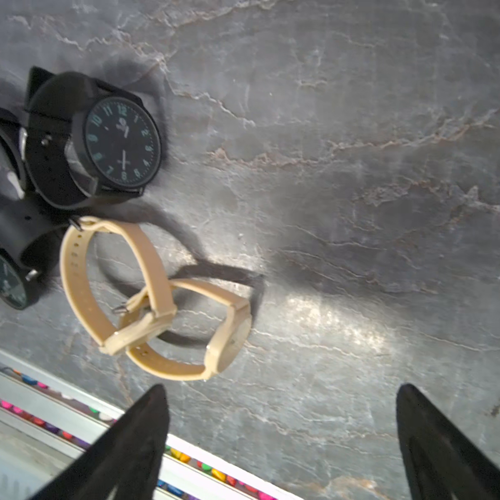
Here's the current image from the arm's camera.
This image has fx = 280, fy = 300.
Prompt: Teleop here, how wide is the dial near (121, 134) so I can set the jaws?
Response: 3cm

Prompt: How far off is the beige watch near (138, 328) from whoever took this picture?
Response: 13cm

